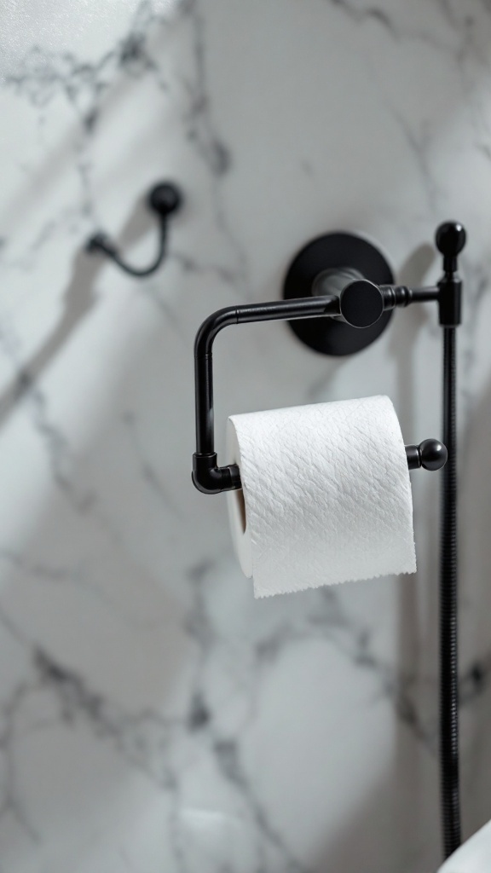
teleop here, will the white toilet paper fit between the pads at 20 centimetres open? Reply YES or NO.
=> YES
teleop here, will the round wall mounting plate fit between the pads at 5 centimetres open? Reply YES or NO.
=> NO
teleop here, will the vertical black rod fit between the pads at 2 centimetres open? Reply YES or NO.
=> YES
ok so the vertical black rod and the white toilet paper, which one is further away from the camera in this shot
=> vertical black rod
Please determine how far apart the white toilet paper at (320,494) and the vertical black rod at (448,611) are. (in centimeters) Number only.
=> 17
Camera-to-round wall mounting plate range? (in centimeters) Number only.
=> 66
